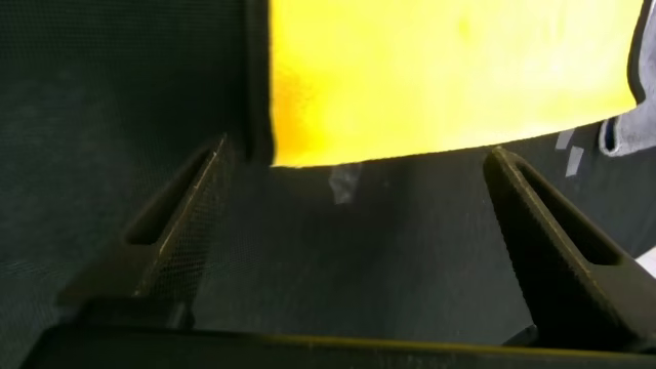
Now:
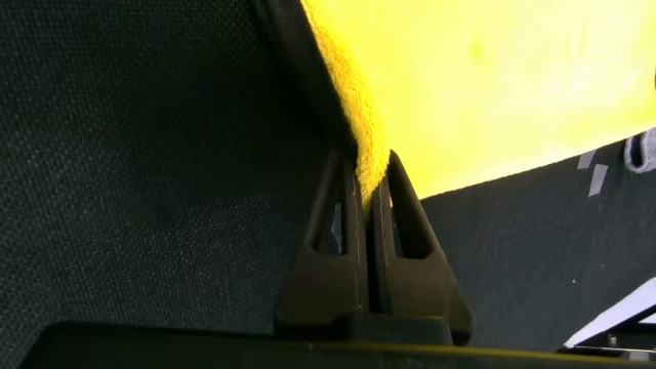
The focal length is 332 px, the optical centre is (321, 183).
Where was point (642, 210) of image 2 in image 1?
[615, 195]
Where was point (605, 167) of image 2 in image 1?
[581, 150]
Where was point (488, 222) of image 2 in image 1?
[471, 192]
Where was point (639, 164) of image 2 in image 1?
[611, 148]
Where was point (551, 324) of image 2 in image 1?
hidden
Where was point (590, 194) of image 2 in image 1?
[567, 174]
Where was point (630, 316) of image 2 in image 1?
hidden
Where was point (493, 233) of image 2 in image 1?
[476, 202]
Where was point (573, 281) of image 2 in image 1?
hidden
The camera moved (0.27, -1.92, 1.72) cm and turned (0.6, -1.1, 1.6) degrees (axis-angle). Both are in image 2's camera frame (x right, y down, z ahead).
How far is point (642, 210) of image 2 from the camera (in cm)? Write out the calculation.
Same point in image 1: (615, 195)
Lens distortion: small
Without the rotation = (615, 195) rotated by (-0.6, 1.1, -1.6) degrees = (627, 190)
Parallax in y = 190 - 210 = -20 px
Pixels from centre = 190 - 183 = 7 px
Depth = (focal length · move down - pixels from centre · move ahead) / parallax = (332 · (-1.92) - 7 · 1.72) / (-20) = (-637.44 - 12.04) / (-20) = -649.48 / (-20) = 32.5 cm
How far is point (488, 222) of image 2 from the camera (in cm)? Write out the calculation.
Same point in image 1: (471, 192)
Lens distortion: small
Without the rotation = (471, 192) rotated by (-0.6, 1.1, -1.6) degrees = (479, 191)
Parallax in y = 191 - 222 = -31 px
Pixels from centre = 191 - 183 = 8 px
Depth = (focal length · move down - pixels from centre · move ahead) / parallax = (332 · (-1.92) - 8 · 1.72) / (-31) = (-637.44 - 13.76) / (-31) = -651.2 / (-31) = 21.0 cm
